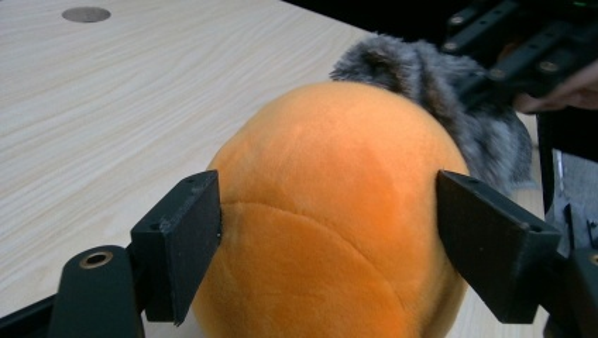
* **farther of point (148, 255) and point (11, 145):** point (11, 145)
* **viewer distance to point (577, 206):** 1222 millimetres
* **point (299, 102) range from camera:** 100 millimetres
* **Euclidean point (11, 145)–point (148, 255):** 227 millimetres
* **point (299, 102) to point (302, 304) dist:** 62 millimetres
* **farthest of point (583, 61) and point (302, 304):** point (583, 61)
